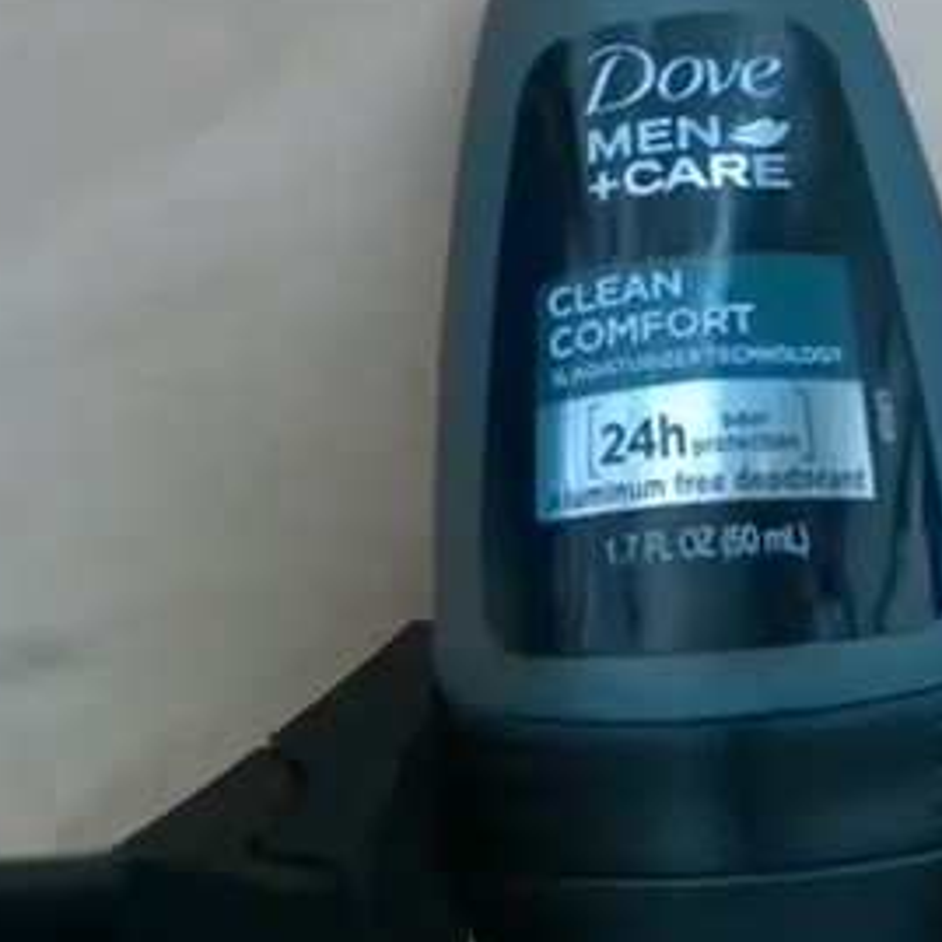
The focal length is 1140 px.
From this photo, how wide is the label? Approx. 29 mm.
How distant is the dark grey Dove roll-on deodorant at x=740, y=334 from the label at x=730, y=586? Approx. 17 mm.
